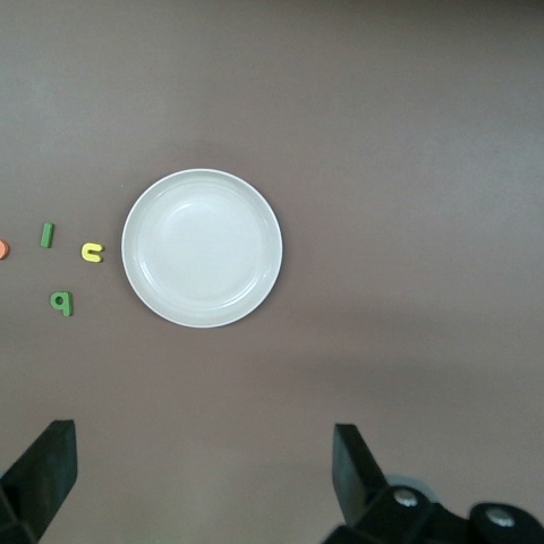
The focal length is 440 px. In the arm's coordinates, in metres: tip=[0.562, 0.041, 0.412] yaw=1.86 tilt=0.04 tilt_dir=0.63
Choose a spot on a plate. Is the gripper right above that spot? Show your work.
Plate: pixel (203, 238)
Going straight down, the gripper lands at: (221, 272)
Gap right in the picture ≈ -0.023 m
Gap up in the picture ≈ 0.043 m
Picture right, in the arm's axes = (cos(yaw), sin(yaw)) = (cos(1.86), sin(1.86)) = (-0.285, 0.958)
Picture up, in the arm's axes = (-sin(yaw), cos(yaw)) = (-0.958, -0.285)
Move = gap right × picture right + gap up × picture up = -0.023 × (-0.285, 0.958) + 0.043 × (-0.958, -0.285) = (-0.035, -0.034) m
Goal = tip + move = (0.562, 0.041) + (-0.035, -0.034) = (0.527, 0.007) m
Distance to move = √((-0.035)² + (-0.034)²) = 0.049 m
Lined up (within 0.02 m)? 0.049 ≥ 0.02, so no
